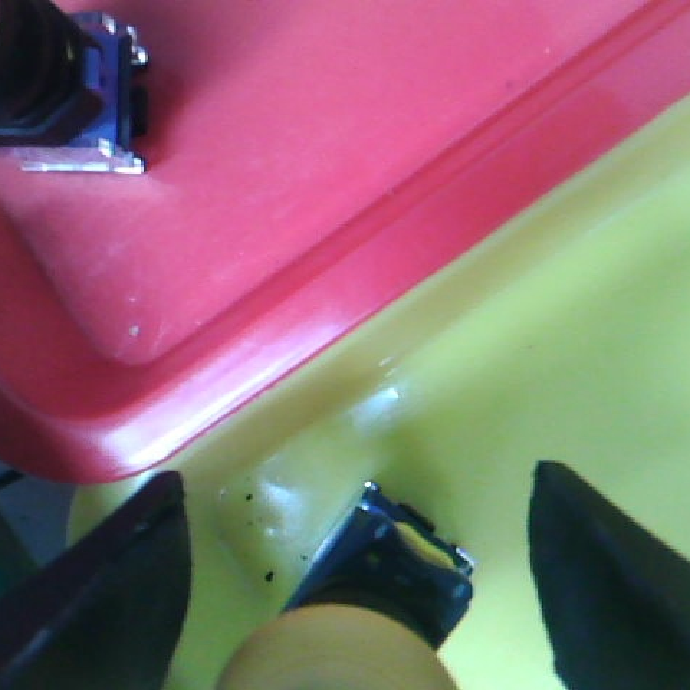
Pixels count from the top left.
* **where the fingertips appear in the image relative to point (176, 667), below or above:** above
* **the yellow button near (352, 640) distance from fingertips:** 2 cm
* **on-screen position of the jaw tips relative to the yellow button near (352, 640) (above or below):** above
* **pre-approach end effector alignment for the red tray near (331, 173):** left 1 cm / up 5 cm
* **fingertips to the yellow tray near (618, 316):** 8 cm
